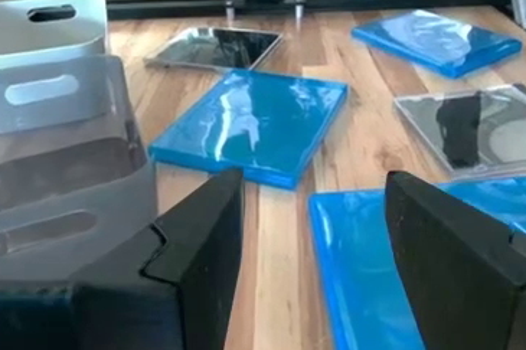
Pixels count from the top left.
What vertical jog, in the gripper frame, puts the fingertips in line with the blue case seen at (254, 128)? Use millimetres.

Move 105 millimetres down.

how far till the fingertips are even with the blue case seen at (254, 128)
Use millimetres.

301 millimetres forward.

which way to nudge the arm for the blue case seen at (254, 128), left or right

Left, judging by the image.

